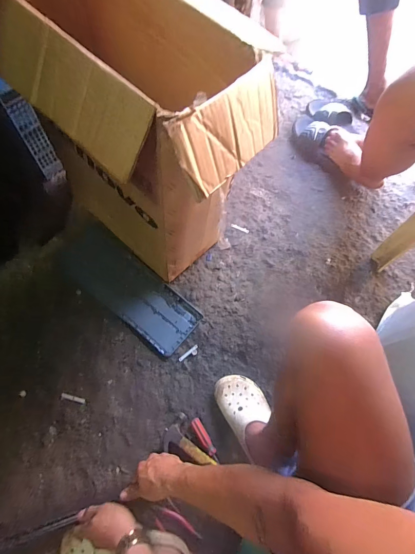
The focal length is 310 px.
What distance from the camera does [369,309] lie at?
34.78 inches

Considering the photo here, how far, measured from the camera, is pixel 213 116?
40.5 centimetres

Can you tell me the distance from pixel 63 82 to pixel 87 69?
5.3 cm

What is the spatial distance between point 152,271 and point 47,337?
324 millimetres

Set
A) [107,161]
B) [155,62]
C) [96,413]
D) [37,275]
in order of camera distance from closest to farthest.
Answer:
1. [107,161]
2. [155,62]
3. [96,413]
4. [37,275]

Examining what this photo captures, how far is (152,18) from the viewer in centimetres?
52.8

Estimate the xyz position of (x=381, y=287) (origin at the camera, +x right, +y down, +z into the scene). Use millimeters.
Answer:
(516, 31, 909)

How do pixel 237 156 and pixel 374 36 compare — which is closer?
pixel 237 156

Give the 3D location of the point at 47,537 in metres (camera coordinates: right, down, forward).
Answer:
(-0.330, 0.538, 0.632)

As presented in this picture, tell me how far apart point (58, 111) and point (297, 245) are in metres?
0.728

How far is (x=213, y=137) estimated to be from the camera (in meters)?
0.422

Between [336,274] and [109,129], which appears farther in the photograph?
[336,274]

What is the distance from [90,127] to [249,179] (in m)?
0.696

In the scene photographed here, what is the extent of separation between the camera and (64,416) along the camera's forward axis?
2.384 ft

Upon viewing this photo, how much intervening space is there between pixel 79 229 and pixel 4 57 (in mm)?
446

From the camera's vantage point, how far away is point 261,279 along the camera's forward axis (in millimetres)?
918

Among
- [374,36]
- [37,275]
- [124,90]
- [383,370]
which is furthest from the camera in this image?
[374,36]

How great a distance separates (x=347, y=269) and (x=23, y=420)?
0.954 m

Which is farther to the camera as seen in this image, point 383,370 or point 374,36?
point 374,36

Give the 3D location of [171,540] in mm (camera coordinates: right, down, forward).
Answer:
(-70, 514, 597)

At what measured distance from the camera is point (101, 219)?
0.882 meters

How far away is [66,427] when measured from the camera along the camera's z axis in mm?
718

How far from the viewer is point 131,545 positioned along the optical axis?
46.3 cm
